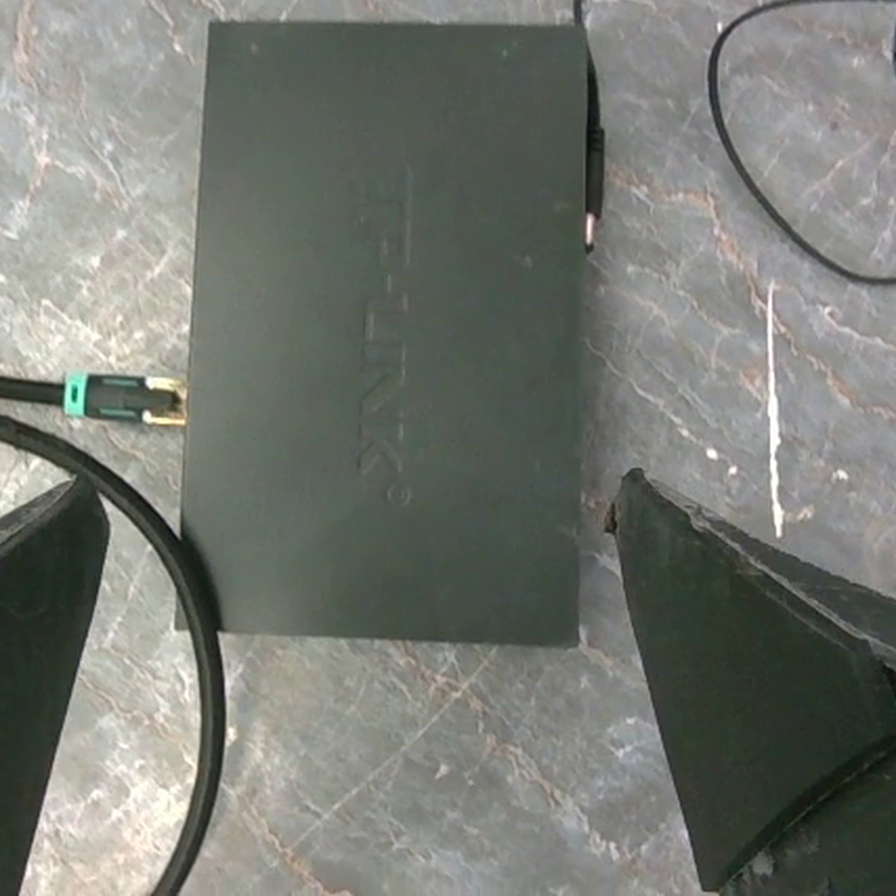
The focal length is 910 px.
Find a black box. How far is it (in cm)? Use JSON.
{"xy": [380, 498], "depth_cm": 22.6}
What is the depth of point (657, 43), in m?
0.259
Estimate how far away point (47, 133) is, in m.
0.265
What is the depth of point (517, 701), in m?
0.243
